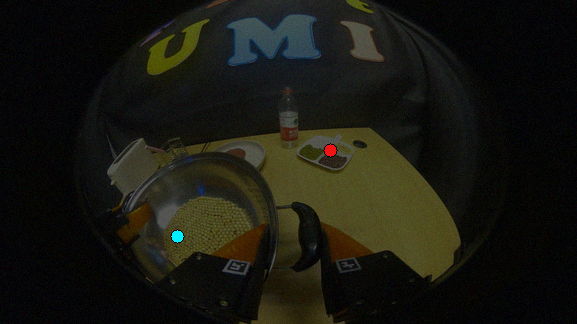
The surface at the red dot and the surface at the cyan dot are 465 mm apart.
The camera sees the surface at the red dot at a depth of 443 mm.
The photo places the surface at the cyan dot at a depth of 156 mm.
